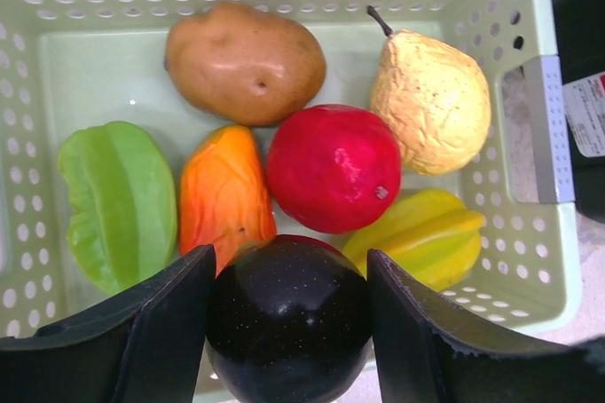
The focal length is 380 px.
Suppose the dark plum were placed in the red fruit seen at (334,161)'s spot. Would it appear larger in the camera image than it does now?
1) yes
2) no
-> 2) no
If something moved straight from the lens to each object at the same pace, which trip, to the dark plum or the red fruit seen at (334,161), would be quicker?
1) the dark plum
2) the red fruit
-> 1) the dark plum
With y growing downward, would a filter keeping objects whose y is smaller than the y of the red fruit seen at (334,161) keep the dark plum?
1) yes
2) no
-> 2) no
